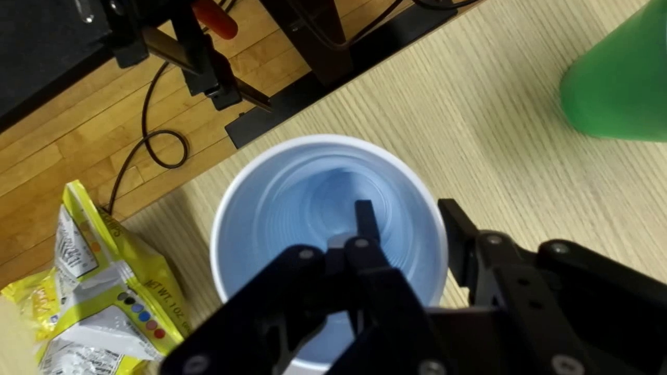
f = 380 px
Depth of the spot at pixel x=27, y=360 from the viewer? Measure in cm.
30.2
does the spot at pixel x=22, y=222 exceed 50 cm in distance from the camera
yes
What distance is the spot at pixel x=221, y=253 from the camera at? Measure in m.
0.155
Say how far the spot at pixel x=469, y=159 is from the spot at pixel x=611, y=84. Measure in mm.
93
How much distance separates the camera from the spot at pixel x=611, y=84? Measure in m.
0.176
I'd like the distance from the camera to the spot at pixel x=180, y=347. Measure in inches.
3.4
